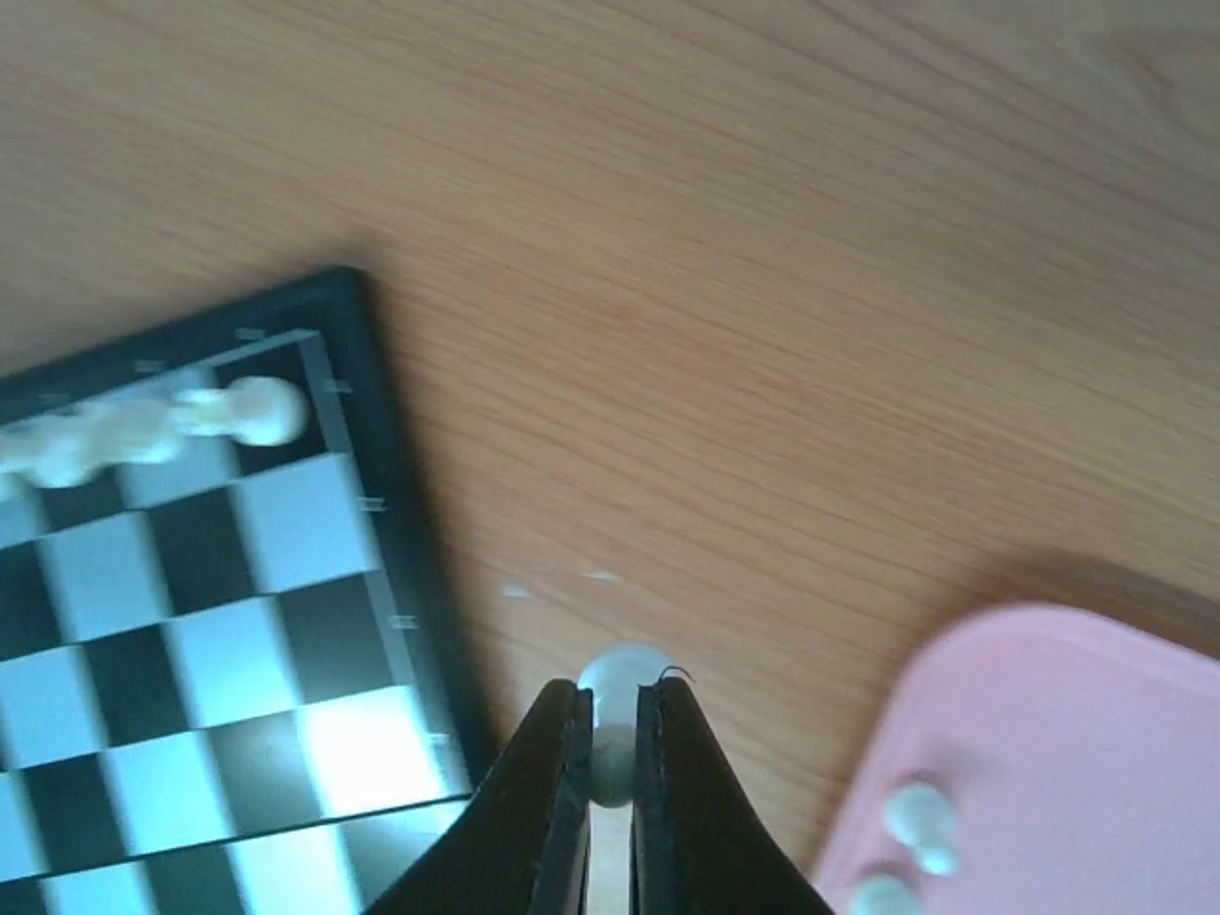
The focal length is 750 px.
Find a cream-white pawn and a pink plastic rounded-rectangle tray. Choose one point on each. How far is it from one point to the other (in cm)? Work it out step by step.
Cream-white pawn: pixel (269, 405), depth ≈ 18.8 cm
Pink plastic rounded-rectangle tray: pixel (1064, 725), depth ≈ 18.2 cm
Difference across the image ≈ 21.3 cm
Depth difference = 18.8 - 18.2 = 0.6 cm
Distance = √(difference across the image² + depth difference²) = √(21.3² + 0.6²) = 21.3 cm
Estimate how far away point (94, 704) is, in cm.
21.0
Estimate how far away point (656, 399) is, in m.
0.196
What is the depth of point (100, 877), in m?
0.213
